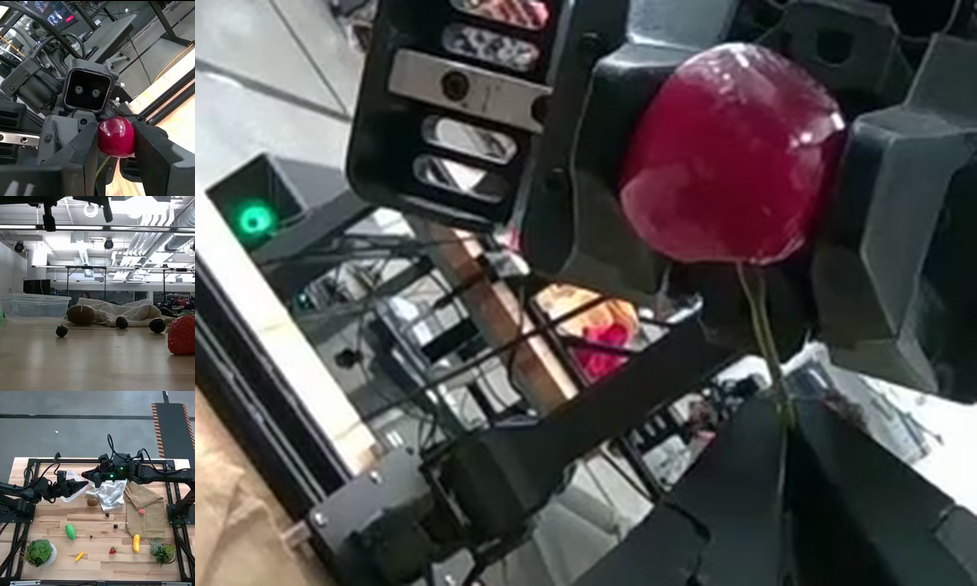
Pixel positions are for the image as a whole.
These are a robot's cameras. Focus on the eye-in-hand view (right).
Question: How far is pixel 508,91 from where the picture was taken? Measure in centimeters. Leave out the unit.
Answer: 16.5

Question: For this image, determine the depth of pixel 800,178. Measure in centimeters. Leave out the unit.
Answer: 8.6

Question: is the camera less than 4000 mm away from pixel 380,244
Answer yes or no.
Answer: yes

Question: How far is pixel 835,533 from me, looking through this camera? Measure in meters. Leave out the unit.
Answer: 0.075

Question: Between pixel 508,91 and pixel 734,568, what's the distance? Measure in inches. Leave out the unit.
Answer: 4.8

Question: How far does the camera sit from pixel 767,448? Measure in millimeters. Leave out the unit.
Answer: 86

